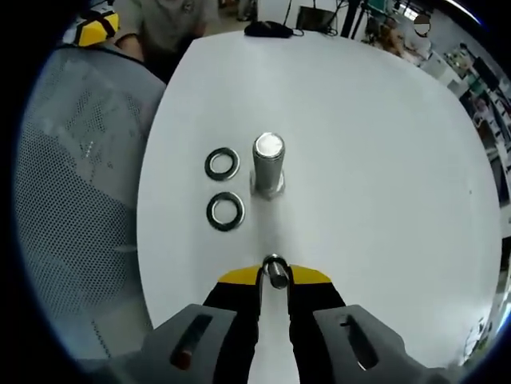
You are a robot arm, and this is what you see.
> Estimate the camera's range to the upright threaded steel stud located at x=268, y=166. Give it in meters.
0.101 meters
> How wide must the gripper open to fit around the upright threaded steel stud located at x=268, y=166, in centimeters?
1.7 centimeters
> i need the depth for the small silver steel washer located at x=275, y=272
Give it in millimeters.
116 millimeters
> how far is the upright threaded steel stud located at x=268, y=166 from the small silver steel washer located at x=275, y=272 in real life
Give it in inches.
3.0 inches
